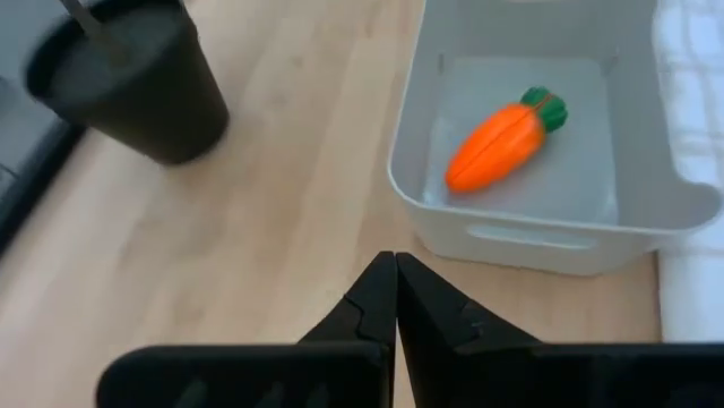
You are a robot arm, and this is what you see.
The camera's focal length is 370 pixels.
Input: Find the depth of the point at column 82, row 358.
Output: 25.1 cm
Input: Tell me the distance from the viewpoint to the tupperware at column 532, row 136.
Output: 22.9 cm
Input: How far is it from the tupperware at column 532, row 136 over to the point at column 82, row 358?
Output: 33.7 cm
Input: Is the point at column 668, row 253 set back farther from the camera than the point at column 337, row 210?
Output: no
